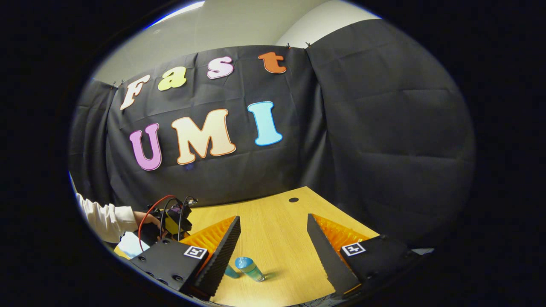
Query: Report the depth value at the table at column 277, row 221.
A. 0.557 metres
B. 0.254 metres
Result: A
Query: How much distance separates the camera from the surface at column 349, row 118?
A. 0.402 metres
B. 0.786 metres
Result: B
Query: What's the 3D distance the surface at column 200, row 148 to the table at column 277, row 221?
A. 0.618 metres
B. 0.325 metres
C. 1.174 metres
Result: A
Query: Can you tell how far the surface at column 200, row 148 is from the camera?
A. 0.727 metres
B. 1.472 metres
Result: A
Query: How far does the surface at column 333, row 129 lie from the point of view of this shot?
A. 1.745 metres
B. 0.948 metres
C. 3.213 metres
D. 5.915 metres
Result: B
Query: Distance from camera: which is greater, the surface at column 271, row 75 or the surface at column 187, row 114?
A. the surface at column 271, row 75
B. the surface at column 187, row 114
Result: A
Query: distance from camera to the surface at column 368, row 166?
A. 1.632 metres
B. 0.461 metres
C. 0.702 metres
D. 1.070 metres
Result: C
